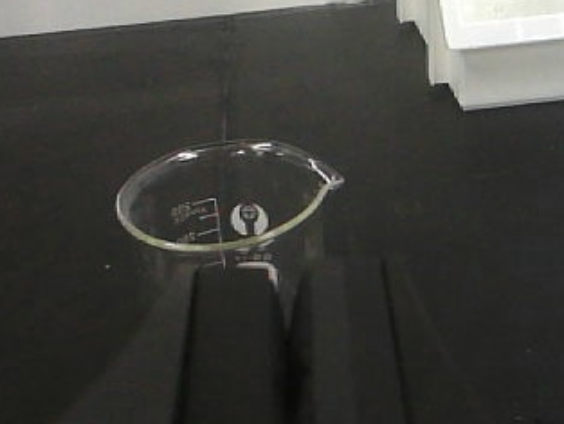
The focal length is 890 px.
1. If I'm looking through this camera, how far away is the surface at [465, 13]?
about 0.555 m
2. If I'm looking through this camera, how far away is the surface at [525, 264]?
about 0.436 m
3. If I'm looking through this camera, how far away is the surface at [217, 226]?
about 0.371 m
